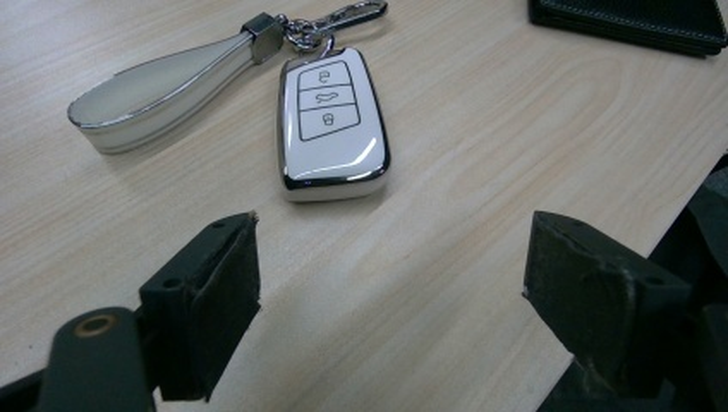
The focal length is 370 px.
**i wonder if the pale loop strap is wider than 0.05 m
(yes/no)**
no

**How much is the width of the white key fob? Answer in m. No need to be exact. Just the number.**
0.04

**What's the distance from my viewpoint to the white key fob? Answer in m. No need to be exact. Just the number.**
0.14

